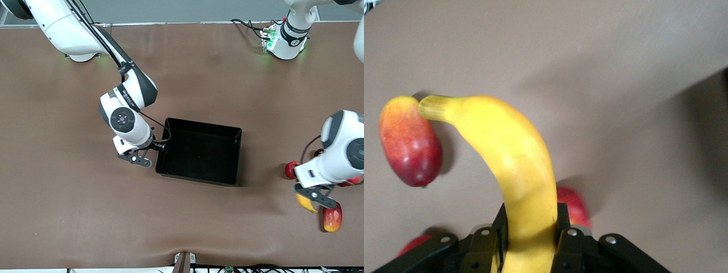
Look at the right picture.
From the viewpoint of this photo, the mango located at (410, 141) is 27.1 centimetres away.
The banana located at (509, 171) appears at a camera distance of 12.8 centimetres.
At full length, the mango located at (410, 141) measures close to 11.4 centimetres.
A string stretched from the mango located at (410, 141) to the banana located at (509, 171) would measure 20.7 centimetres.
